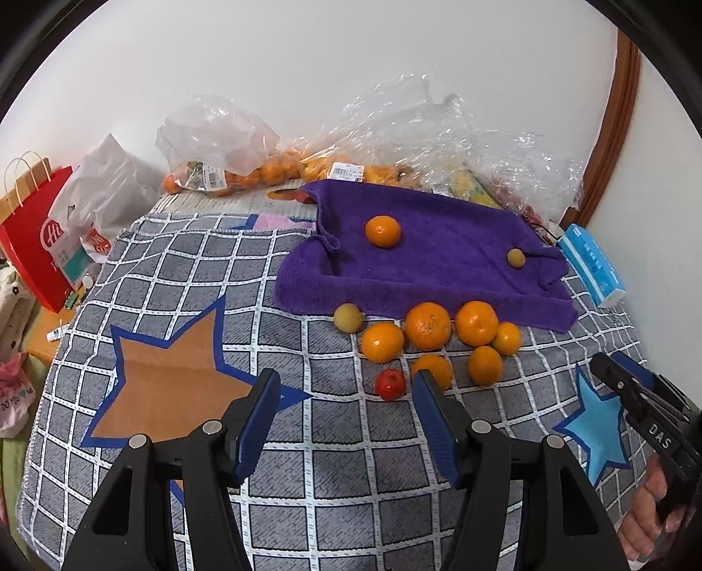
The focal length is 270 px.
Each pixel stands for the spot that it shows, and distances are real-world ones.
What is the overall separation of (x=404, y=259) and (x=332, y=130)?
0.258m

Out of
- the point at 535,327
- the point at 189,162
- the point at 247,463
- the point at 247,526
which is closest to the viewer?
the point at 247,463

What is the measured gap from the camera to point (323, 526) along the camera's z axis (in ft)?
0.414

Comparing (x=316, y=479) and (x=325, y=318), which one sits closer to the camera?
(x=316, y=479)

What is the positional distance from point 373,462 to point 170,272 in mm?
265

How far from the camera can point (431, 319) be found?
218 millimetres

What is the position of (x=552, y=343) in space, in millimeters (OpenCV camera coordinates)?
(248, 47, 254)

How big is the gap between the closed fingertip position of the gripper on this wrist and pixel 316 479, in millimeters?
81

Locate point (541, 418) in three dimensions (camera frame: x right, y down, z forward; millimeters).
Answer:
(186, 108, 191)

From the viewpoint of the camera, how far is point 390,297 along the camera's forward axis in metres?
0.234

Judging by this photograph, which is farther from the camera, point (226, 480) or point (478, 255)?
point (478, 255)

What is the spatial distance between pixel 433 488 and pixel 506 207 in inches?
17.90

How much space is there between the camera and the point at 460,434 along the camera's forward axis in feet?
0.231

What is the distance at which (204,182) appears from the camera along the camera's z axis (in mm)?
326

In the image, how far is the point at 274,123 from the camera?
396mm

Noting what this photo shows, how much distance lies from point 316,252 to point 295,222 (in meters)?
0.111

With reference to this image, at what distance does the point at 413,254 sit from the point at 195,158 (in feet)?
0.958

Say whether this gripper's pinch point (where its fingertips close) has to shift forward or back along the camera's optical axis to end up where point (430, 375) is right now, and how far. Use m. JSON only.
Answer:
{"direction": "back", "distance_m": 0.029}

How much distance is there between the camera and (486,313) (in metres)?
0.221

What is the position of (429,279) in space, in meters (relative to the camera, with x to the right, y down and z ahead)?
(0.093, -0.029, 0.290)

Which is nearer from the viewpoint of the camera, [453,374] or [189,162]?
[453,374]

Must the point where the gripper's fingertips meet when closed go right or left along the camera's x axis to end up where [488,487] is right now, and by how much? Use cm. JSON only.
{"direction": "right", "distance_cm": 3.5}

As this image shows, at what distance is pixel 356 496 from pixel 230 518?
12.5 centimetres

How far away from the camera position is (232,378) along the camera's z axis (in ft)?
0.616

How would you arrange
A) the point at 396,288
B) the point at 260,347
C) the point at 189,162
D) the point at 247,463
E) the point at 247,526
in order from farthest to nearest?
the point at 189,162 → the point at 396,288 → the point at 260,347 → the point at 247,526 → the point at 247,463

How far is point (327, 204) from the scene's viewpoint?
329 millimetres

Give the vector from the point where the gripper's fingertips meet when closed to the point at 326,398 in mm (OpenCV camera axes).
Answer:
(-14, 33, 58)
